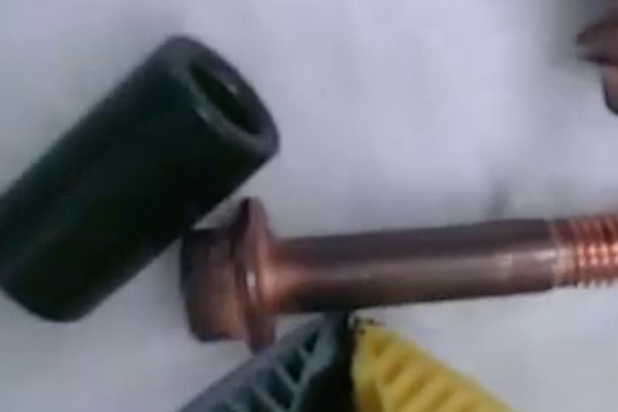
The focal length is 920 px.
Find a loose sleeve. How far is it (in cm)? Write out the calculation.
Location: (125, 180)
Opposite edges: (6, 292), (241, 78)
Span in the image = sqrt((241 - 6)^2 + (292 - 78)^2) = 318 px
Physical span ≈ 3.8 cm
Depth = focal length * physical span / span in the image = 920 * 3.8 / 318 = 11.0 cm
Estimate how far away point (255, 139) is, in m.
0.108
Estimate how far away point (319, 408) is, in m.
0.110
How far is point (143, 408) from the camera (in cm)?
13.6
